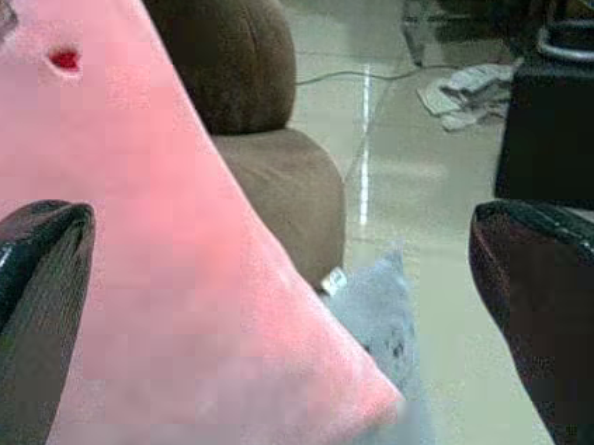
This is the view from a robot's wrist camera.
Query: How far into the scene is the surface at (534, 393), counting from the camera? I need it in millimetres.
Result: 96
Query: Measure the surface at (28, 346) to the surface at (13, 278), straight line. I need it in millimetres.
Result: 9
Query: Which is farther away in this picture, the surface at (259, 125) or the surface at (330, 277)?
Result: surface at (259, 125)
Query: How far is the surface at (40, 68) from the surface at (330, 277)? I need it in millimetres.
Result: 485
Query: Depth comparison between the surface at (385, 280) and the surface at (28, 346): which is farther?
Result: surface at (385, 280)
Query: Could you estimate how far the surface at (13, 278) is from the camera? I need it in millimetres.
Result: 68
